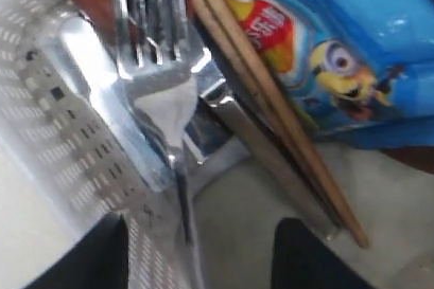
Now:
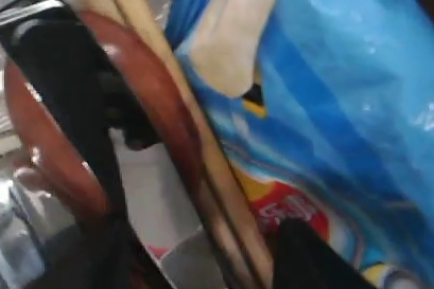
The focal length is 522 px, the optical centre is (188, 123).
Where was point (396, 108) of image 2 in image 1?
out of view
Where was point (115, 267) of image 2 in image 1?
on the gripper
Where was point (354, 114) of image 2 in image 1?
out of view
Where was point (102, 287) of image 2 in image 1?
on the gripper
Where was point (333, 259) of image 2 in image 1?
on the gripper
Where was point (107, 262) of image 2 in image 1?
on the gripper
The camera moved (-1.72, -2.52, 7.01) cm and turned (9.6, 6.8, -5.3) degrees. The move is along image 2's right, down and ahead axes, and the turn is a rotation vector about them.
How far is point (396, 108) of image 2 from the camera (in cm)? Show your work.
Match in image 1: out of view, so can't triangulate
Estimated depth: about 8.8 cm
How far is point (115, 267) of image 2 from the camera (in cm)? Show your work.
Match in image 1: it moves with the camera, so can't triangulate
Estimated depth: about 10.1 cm
